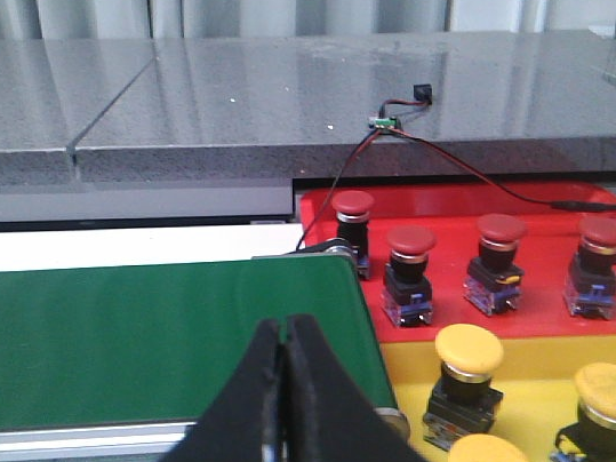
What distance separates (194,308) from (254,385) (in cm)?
29.4

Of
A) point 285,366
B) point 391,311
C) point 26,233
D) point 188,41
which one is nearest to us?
point 285,366

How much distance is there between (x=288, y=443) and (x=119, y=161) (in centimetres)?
51.7

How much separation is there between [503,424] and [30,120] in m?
0.569

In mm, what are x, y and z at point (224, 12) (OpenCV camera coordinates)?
(-173, -454, 1147)

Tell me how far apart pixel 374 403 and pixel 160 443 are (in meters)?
0.112

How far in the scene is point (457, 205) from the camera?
2.032 feet

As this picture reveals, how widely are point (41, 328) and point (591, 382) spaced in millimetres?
319

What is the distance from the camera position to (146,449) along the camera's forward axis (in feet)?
0.963

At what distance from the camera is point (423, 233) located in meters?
0.440

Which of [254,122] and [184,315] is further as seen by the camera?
[254,122]

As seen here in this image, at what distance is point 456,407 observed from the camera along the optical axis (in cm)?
34.2

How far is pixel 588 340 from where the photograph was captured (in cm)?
41.1

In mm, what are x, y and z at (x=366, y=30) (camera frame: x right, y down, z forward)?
(121, -418, 1166)

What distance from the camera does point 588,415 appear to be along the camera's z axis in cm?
30.6

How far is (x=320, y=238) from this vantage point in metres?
0.538

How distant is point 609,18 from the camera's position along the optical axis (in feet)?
3.756

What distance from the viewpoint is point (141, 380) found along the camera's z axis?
315 millimetres

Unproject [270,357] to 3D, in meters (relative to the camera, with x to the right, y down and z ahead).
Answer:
(-0.006, 0.021, 0.094)

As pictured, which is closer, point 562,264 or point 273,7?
point 562,264

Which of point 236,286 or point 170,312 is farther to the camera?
point 236,286

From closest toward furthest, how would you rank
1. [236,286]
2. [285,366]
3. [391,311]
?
1. [285,366]
2. [236,286]
3. [391,311]

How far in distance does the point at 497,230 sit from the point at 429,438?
16.9 centimetres
